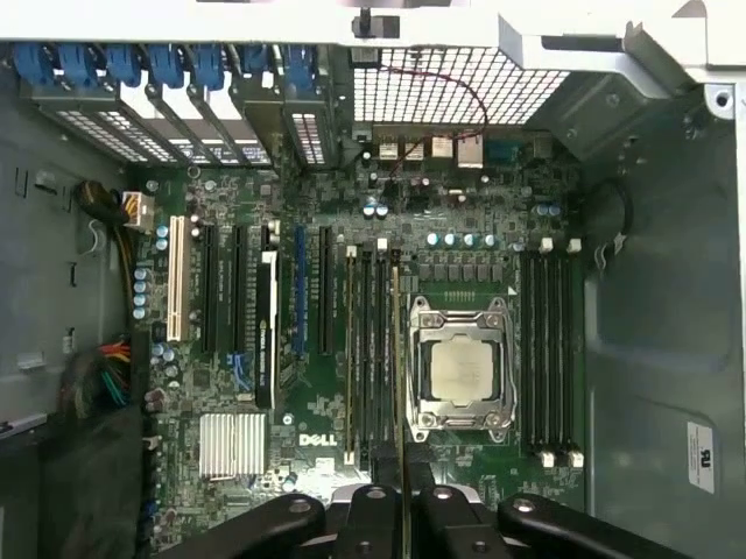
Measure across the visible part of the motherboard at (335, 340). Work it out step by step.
Real size ~ 30.5 cm
Endpoints: (150, 353), (580, 323)
Apparent size = sqrt((580 - 150)**2 + (353 - 323)**2) = 431 px
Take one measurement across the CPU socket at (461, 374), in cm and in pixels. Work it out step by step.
Real size ~ 8.2 cm
Endpoints: (461, 311), (461, 429)
Apparent size = 429 - 311 = 118 px
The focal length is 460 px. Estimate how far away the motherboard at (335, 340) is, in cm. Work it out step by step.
Depth = focal length * real size / apparent size = 460 * 30.5 / 431 = 32.6 cm
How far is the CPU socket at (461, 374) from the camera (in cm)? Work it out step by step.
Depth = focal length * real size / apparent size = 460 * 8.2 / 118 = 32.0 cm
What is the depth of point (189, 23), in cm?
18.2
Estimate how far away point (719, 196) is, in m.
0.21
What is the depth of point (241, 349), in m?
0.32
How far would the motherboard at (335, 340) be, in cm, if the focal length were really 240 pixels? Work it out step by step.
Depth = focal length * real size / apparent size = 240 * 30.5 / 431 = 17.0 cm
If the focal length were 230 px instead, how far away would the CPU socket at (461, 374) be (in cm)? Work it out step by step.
Depth = focal length * real size / apparent size = 230 * 8.2 / 118 = 16.0 cm
